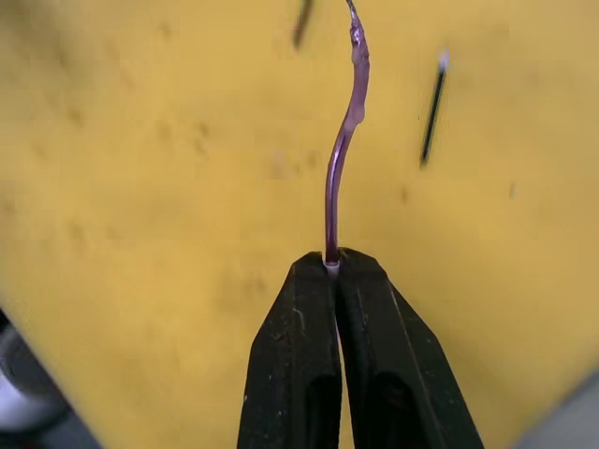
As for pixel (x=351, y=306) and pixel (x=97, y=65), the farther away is pixel (x=97, y=65).
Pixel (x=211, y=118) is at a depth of 0.19 meters.
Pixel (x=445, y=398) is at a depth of 0.06 meters.
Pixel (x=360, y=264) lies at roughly 0.09 meters from the camera.
